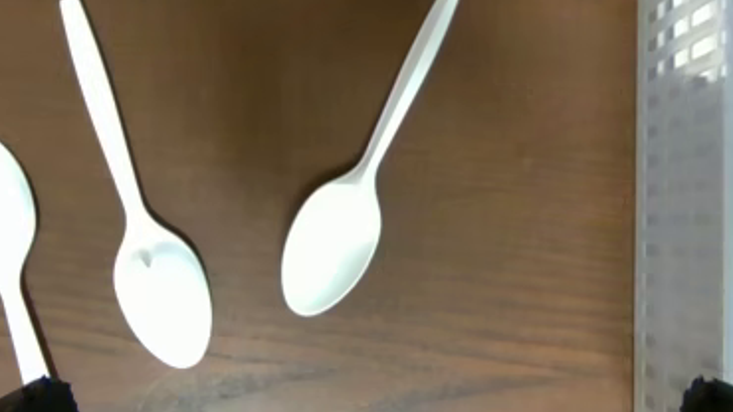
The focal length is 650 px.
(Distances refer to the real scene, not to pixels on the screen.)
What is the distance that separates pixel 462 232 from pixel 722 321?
0.11m

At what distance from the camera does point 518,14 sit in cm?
30.5

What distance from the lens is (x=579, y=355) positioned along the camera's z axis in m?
0.30

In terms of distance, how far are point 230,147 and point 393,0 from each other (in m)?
0.10

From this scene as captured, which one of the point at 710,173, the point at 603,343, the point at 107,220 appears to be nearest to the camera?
the point at 710,173

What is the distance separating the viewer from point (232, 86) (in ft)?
0.95

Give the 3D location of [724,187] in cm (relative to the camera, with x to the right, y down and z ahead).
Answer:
(12.6, -0.7, 22.5)

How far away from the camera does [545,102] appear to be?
30.5 centimetres

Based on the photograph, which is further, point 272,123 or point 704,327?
point 272,123

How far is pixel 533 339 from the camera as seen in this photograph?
0.982ft

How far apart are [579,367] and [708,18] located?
0.16 m

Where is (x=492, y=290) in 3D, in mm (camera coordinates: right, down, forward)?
(58, 39, 298)

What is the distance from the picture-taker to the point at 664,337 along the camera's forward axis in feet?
0.90

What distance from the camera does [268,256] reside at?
289 mm

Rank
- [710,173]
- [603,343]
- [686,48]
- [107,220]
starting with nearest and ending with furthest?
1. [710,173]
2. [686,48]
3. [107,220]
4. [603,343]

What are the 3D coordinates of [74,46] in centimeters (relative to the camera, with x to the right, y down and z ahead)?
(-13.0, -7.1, 28.4)

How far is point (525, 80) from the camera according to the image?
11.99 inches

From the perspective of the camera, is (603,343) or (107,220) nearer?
(107,220)

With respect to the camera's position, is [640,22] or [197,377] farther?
[640,22]

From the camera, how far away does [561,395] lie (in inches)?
11.80

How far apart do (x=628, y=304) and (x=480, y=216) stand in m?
0.08

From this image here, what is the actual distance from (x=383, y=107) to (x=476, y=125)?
1.76 inches
